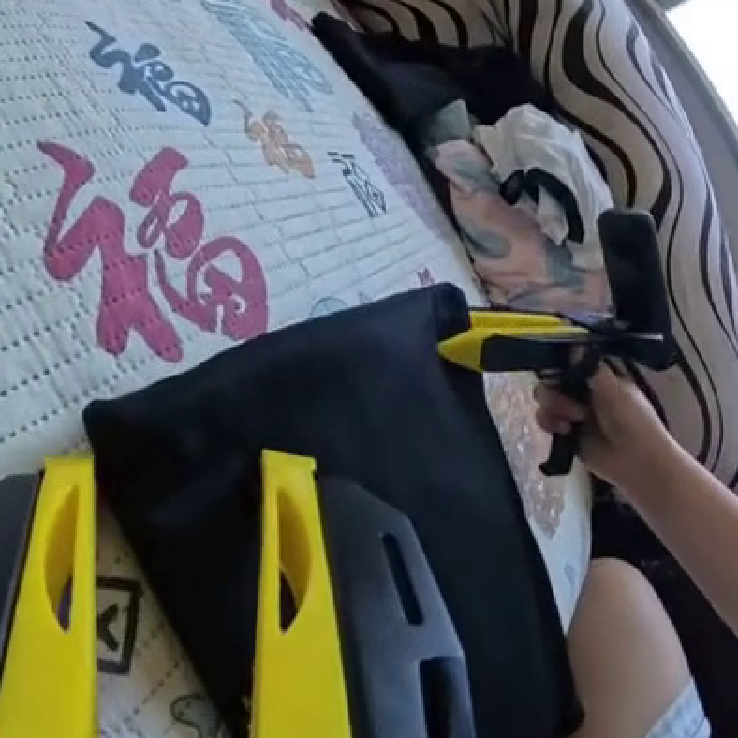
Relative to the camera, the point at (148, 227) sits at a depth of 22 cm.
The vector from the point at (139, 508) to the point at (148, 227) has a length of 13 cm.
Measured point to point, the point at (589, 231) and the point at (68, 12) are 60 cm apart.
Straight-line distance, the point at (450, 103) to the point at (411, 188): 22 cm.
Measured from the camera, the point at (577, 210) is 64 cm away.
Measured from the camera, the farther of the point at (450, 103) and the point at (139, 508) is the point at (450, 103).
The camera's distance to the point at (589, 231) comes out to 65 cm.
